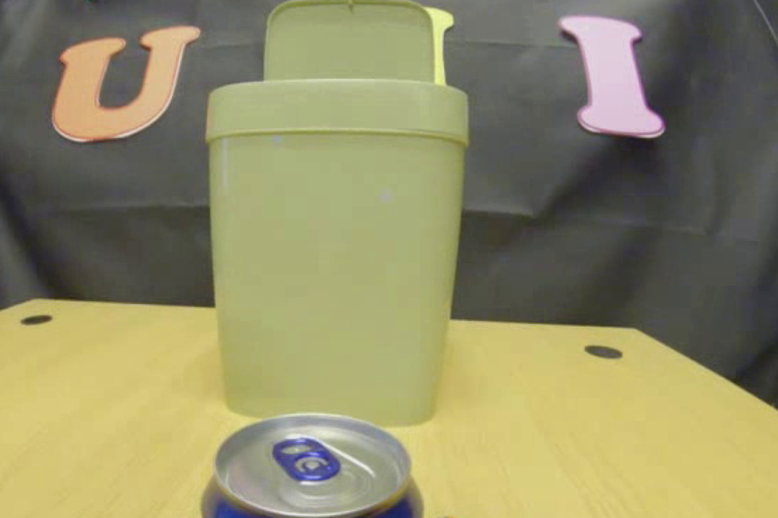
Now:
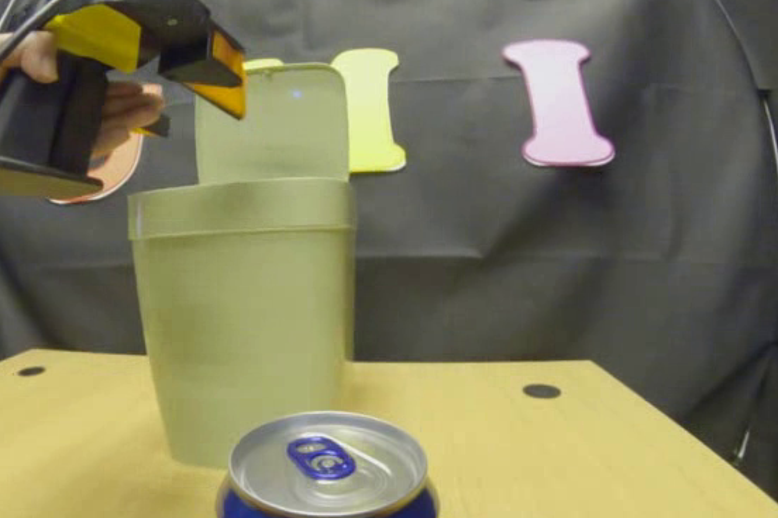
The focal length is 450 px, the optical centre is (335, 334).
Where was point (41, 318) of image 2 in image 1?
[46, 265]
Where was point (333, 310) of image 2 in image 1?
[441, 230]
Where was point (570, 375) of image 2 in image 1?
[626, 339]
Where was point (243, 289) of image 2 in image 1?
[350, 195]
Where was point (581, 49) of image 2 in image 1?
[634, 30]
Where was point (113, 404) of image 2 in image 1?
[129, 354]
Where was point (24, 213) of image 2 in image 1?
[38, 153]
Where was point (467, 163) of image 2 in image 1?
[521, 124]
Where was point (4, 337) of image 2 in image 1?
[4, 284]
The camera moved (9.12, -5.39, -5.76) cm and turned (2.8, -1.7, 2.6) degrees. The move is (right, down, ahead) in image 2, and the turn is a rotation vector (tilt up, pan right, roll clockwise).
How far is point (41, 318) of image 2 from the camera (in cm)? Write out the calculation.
In image 1: (46, 265)
Lens distortion: too large to triangulate
Depth by eye ≈ 86.3 cm
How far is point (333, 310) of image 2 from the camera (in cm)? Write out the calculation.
In image 1: (441, 230)
Lens distortion: too large to triangulate
Depth by eye ≈ 38.2 cm
